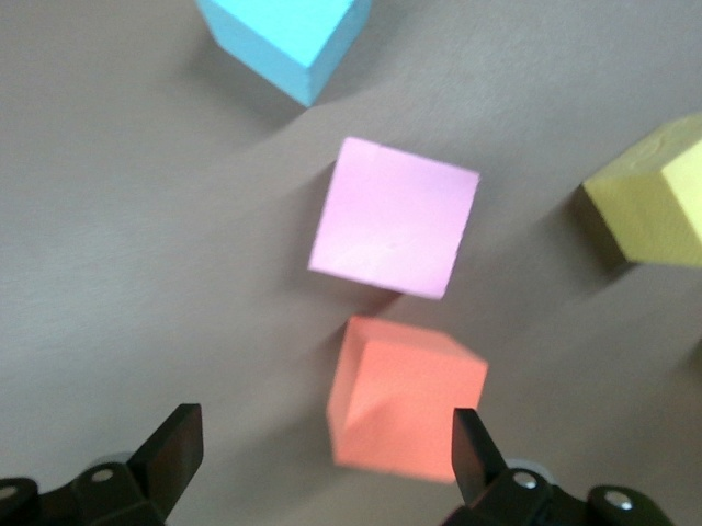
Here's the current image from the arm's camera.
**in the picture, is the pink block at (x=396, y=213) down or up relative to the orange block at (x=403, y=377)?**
Up.

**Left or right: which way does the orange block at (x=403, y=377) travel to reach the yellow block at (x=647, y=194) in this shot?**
Right.

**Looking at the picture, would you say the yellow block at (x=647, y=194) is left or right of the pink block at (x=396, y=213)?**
Right.

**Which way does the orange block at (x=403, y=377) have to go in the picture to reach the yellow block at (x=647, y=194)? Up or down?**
Up.

